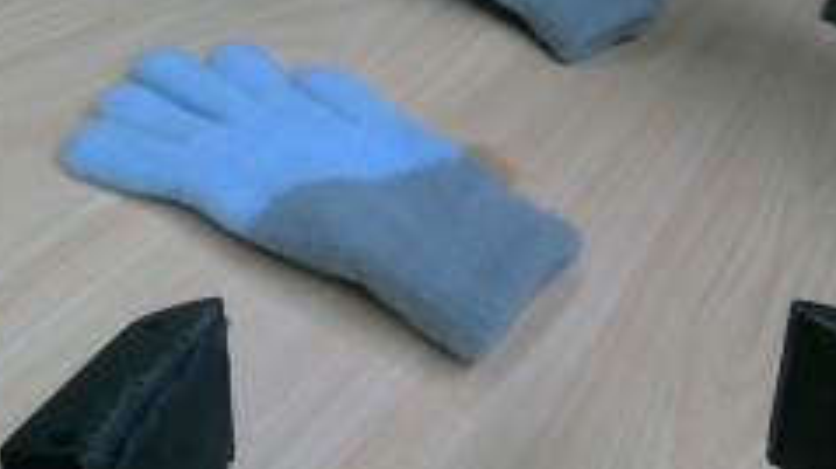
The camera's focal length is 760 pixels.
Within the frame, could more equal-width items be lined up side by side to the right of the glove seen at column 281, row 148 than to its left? yes
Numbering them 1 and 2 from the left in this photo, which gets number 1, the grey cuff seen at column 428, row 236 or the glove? the glove
